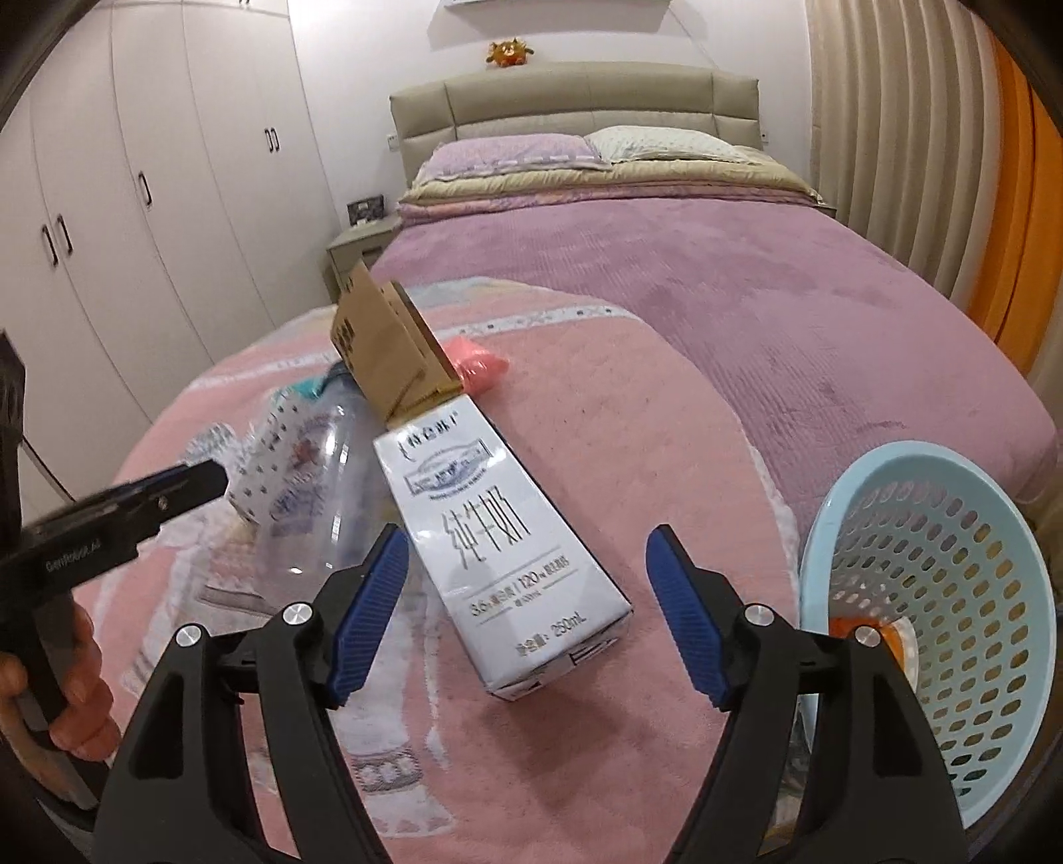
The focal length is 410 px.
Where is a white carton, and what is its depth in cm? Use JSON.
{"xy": [533, 604], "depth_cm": 12.4}
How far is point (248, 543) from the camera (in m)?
0.201
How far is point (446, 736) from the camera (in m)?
0.125
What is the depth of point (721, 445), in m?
0.205
